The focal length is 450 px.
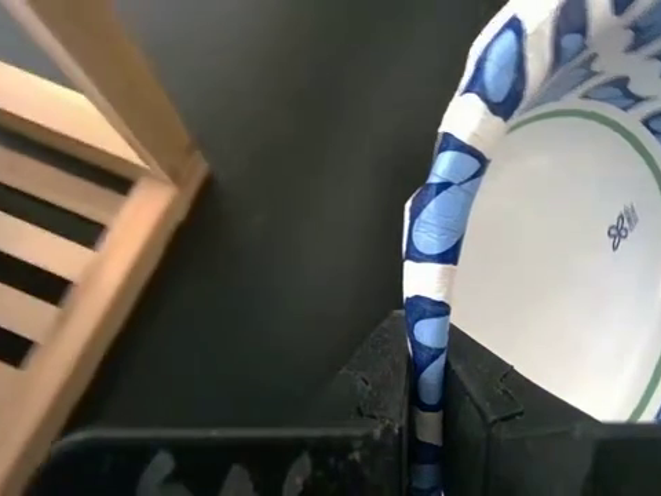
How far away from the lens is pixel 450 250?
75mm

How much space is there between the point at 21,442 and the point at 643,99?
235mm

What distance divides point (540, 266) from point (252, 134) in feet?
0.475

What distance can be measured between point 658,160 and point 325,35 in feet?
0.553

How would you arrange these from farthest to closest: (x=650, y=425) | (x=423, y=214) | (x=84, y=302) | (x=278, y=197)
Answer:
(x=278, y=197)
(x=84, y=302)
(x=423, y=214)
(x=650, y=425)

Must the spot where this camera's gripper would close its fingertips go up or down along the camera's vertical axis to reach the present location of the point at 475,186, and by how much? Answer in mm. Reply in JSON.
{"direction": "up", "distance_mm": 30}

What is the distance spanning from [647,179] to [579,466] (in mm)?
141

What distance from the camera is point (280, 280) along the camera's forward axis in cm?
19.6

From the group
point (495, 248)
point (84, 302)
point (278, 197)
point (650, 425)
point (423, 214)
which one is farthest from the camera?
point (278, 197)

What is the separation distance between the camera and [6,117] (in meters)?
0.202

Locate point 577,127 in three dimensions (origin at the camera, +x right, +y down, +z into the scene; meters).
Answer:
(0.073, -0.036, 0.125)

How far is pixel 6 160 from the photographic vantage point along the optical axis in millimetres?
210

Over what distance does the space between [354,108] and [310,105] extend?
0.022 metres

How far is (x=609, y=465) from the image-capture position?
0.034 metres

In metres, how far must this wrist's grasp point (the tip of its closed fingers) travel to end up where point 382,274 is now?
0.089

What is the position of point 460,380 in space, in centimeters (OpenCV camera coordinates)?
(2.1, 2.1, 6.9)

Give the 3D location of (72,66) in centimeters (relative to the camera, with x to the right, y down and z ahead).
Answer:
(-6.9, -4.9, 12.7)

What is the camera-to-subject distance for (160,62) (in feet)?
0.755

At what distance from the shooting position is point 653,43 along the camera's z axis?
10.4 cm

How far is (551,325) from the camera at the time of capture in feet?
0.462

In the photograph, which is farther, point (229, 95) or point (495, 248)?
point (229, 95)

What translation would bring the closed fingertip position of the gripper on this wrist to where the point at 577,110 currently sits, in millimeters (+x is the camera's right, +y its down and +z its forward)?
(50, -60, 15)

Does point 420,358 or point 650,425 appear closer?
point 650,425

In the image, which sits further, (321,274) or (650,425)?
(321,274)

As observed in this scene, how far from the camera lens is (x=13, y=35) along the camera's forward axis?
236 mm

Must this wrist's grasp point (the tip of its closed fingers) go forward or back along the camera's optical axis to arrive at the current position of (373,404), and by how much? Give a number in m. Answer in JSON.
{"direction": "back", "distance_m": 0.046}

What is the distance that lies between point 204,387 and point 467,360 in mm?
137
